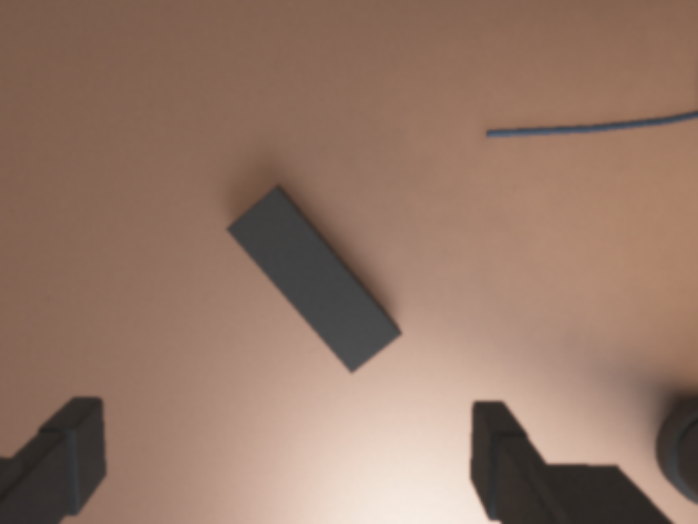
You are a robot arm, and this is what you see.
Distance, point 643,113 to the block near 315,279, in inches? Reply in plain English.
Around 10.7 inches, point to point.
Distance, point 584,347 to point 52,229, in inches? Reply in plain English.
Around 16.8 inches, point to point.
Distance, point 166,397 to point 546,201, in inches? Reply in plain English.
Around 13.2 inches, point to point.
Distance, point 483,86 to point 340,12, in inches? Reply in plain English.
Around 4.7 inches, point to point.
